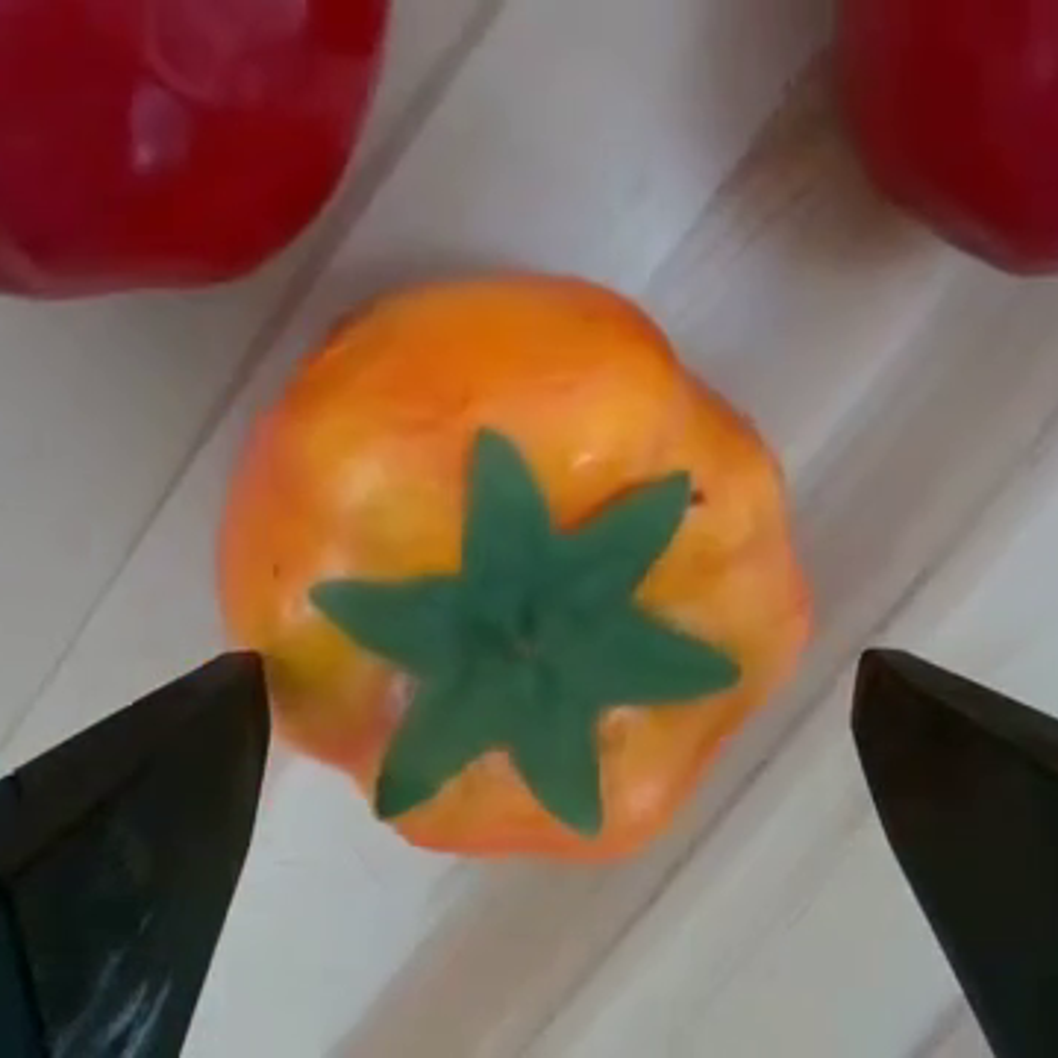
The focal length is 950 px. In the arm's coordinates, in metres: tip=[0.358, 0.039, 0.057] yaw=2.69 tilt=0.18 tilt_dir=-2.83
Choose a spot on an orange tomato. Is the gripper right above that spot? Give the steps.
Orange tomato: pixel (518, 559)
Going straight down, the gripper lands at: (565, 699)
Gap right in the picture ~ -0.006 m
Gap up in the picture ~ 0.018 m
Picture right, in the arm's axes = (cos(yaw), sin(yaw)) = (cos(2.69), sin(2.69)) = (-0.900, 0.436)
Picture up, in the arm's axes = (-sin(yaw), cos(yaw)) = (-0.436, -0.900)
Move = gap right * picture right + gap up * picture up = -0.006 * (-0.900, 0.436) + 0.018 * (-0.436, -0.900) = (-0.002, -0.019) m
Goal = tip + move = (0.358, 0.039) + (-0.002, -0.019) = (0.356, 0.020) m
Length of the move = sqrt((-0.002)**2 + (-0.019)**2) = 0.019 m
Lined up (within 0.02 m)? 0.019 < 0.02, so yes
